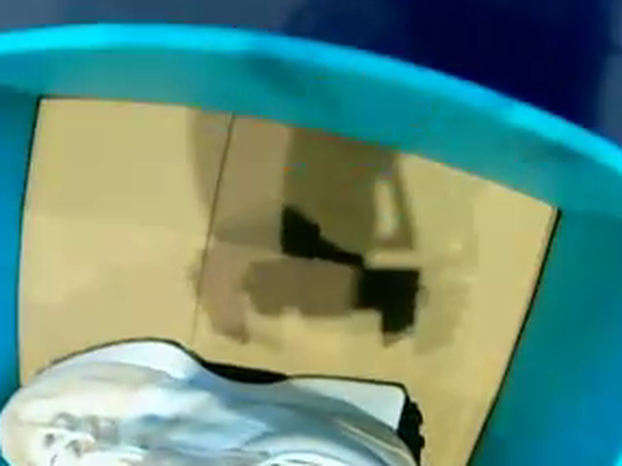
Taking depth into account, what's the distance between the point at column 412, row 11 and the point at column 135, row 79, in centimeters?
=> 17.2 cm.
Taking depth into account, what's the distance between the point at column 219, row 382 and the shoe at pixel column 213, row 454, in centimeters?
=> 7.8 cm.
Taking depth into account, what's the distance between the point at column 248, row 72 and the point at column 14, row 98, in centimeters?
=> 19.4 cm.
Taking depth into account, what's the distance between the point at column 614, row 200 and the point at column 206, row 135, in centimeters?
=> 22.8 cm.
Give me the depth of the shoe at pixel column 213, row 454. [centimeters]
=> 19.7 cm.
What's the distance to the point at column 219, row 382 from the camera position, in centimeters?
=> 27.3 cm.
